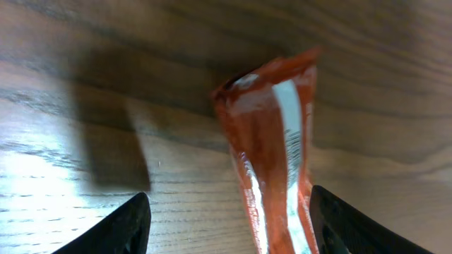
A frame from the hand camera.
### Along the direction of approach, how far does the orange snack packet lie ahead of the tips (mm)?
19

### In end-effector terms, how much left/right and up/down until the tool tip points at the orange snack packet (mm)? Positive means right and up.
+16, +42

